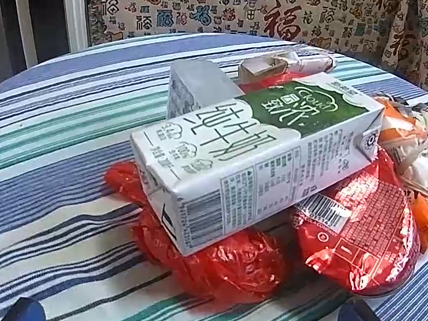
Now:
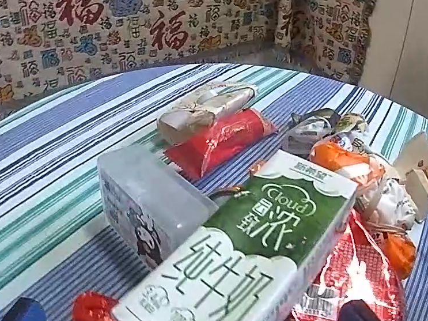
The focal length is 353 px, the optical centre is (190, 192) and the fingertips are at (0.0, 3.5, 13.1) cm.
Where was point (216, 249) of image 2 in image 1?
[237, 113]
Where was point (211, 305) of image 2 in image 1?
[214, 146]
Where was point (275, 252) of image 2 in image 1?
[287, 125]
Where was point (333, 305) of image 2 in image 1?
[341, 218]
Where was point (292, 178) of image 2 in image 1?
[325, 89]
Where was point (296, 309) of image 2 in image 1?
[302, 210]
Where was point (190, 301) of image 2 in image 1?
[198, 140]
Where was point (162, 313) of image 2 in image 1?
[171, 143]
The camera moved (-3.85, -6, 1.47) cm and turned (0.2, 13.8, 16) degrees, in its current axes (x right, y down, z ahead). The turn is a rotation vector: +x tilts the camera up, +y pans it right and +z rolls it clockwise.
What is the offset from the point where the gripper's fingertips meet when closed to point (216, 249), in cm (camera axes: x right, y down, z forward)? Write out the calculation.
In image 1: (237, 113)
Lens distortion: small
Without the rotation = (237, 113) rotated by (-0.2, -13.8, -16) degrees = (129, 116)
Disparity in y = 116 - 249 = -133 px
Pixels from centre = 116 - 192 = -76 px
Depth = (focal length · move down - pixels from centre · move ahead) / disparity = (353 · (-6) - (-76) · 1.47) / (-133) = (-2118 - (-111.72)) / (-133) = -2006.28 / (-133) = 15.1 cm
Right of the camera = (x - centre x) · depth / focal length = (216 - 190) · 15.1 / 353 = 1.1 cm
Down from the camera = (y - centre y) · depth / focal length = (249 - 192) · 15.1 / 353 = 2.4 cm
Offset = (right, down, depth) - fingertips = (1.1, 2.4, 15.1) - (0.0, 3.5, 13.1) = (1.1, -1.1, 2.0) cm
Is that point where the fingertips would close? no
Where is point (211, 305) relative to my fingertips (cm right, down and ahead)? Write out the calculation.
In image 1: (214, 146)
Lens distortion: small
Without the rotation = (214, 146) rotated by (-0.2, -13.8, -16) degrees = (116, 154)
Disparity in y = 154 - 305 = -151 px
Pixels from centre = 154 - 192 = -38 px
Depth = (focal length · move down - pixels from centre · move ahead) / disparity = (353 · (-6) - (-38) · 1.47) / (-151) = (-2118 - (-55.86)) / (-151) = -2062.14 / (-151) = 13.7 cm
Right of the camera = (x - centre x) · depth / focal length = (211 - 190) · 13.7 / 353 = 0.8 cm
Down from the camera = (y - centre y) · depth / focal length = (305 - 192) · 13.7 / 353 = 4.4 cm
Offset = (right, down, depth) - fingertips = (0.8, 4.4, 13.7) - (0.0, 3.5, 13.1) = (0.8, 0.9, 0.6) cm
Is that point where the fingertips would close? maybe
